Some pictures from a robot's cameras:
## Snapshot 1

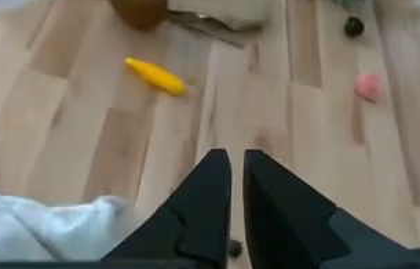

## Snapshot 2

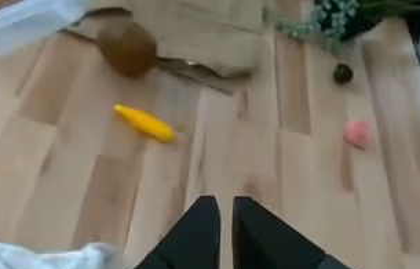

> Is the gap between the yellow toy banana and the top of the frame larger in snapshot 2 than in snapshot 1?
Yes.
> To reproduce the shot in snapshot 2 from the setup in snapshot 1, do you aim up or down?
Up.
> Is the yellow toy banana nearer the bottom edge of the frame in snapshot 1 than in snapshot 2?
No.
